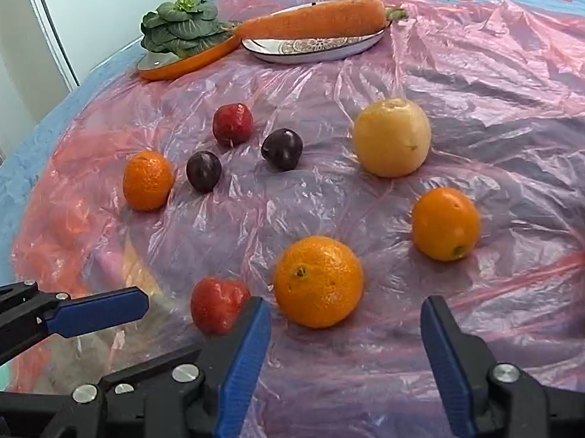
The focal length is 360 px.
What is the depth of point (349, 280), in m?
0.163
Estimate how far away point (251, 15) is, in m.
0.492
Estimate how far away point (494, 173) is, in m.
0.211
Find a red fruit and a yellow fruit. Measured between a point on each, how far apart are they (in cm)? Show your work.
Red fruit: pixel (217, 299), depth ≈ 16.6 cm
Yellow fruit: pixel (392, 129), depth ≈ 20.9 cm
Gap across the image ≈ 13.0 cm
Depth gap = 20.9 − 16.6 = 4.3 cm
Straight-line distance = √(gap across the image² + depth gap²) = √(13.0² + 4.3²) = 13.7 cm
